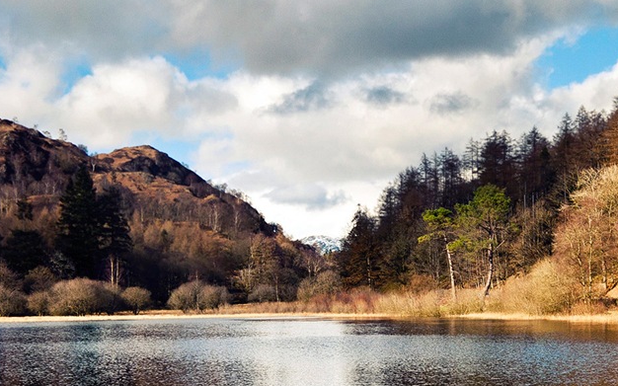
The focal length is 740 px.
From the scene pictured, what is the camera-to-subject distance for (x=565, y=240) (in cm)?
6542

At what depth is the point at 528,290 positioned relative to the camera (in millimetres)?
62205

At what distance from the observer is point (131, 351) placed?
37288 millimetres

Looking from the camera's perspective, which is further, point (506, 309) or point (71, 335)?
point (506, 309)

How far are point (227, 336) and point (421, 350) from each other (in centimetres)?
1857

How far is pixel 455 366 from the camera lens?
27181 millimetres

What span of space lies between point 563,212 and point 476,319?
69.3ft

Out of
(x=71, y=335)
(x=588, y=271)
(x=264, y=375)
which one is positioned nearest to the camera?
(x=264, y=375)

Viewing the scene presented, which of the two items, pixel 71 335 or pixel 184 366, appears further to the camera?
pixel 71 335

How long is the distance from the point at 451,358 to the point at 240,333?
2503 cm

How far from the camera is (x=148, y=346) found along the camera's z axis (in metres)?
41.4

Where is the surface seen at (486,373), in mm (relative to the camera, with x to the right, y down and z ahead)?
(6065, 6189, 24740)

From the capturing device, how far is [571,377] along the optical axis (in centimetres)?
2289

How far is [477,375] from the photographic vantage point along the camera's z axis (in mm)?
24366

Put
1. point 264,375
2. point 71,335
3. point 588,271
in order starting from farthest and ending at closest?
point 588,271 > point 71,335 > point 264,375

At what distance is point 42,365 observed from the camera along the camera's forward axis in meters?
31.0

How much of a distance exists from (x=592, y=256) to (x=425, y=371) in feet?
145

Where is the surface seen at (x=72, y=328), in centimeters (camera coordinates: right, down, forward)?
(-2052, 1185, 6462)

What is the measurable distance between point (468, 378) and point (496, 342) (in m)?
14.0

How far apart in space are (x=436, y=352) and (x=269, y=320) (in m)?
44.0

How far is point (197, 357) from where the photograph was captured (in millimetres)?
33538

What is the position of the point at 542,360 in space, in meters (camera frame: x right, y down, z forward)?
(8.96, 6.44, 27.69)
